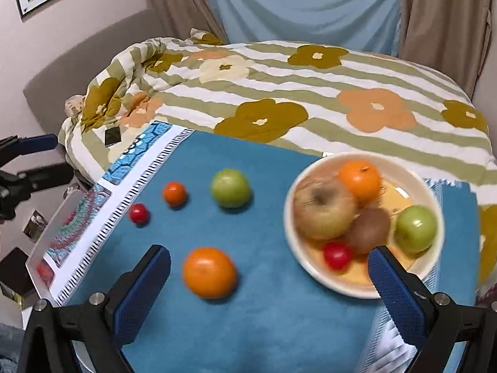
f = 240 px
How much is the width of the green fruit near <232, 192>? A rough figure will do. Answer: Approximately 5 centimeters.
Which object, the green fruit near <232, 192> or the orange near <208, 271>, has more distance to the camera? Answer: The farther one is the green fruit.
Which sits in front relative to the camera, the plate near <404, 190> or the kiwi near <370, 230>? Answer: The kiwi is nearer the lens.
